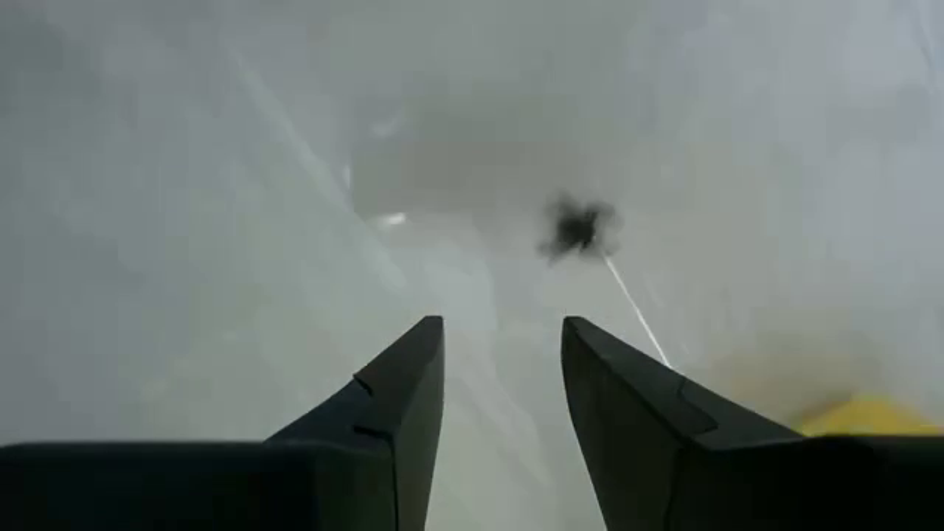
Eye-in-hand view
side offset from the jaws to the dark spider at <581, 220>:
Right 37 millimetres.
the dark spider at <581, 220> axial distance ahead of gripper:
103 millimetres.
